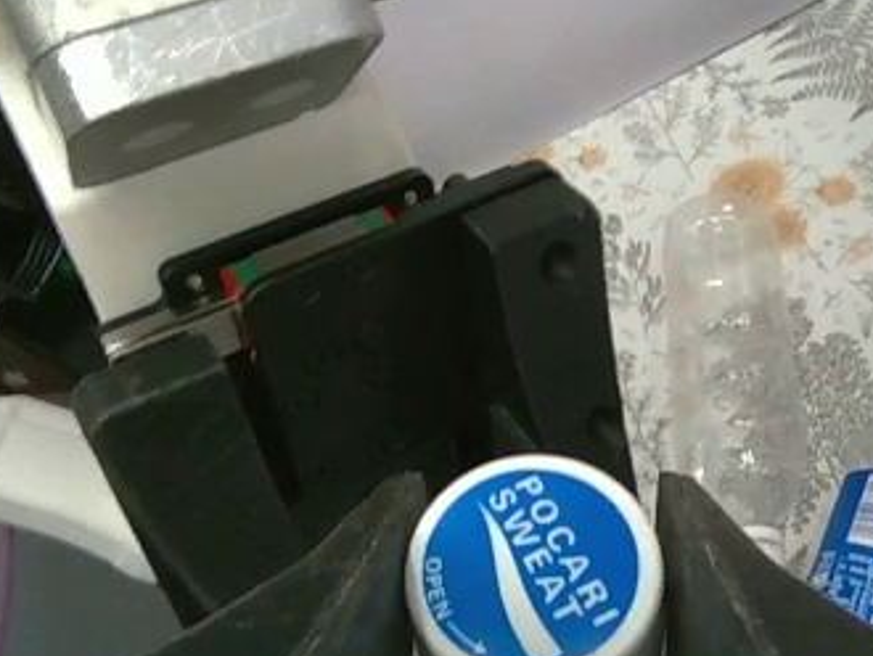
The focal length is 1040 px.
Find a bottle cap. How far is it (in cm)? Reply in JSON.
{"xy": [533, 559], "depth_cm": 11.8}
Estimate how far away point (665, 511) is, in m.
0.133
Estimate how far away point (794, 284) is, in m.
0.580
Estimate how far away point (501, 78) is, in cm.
73.2
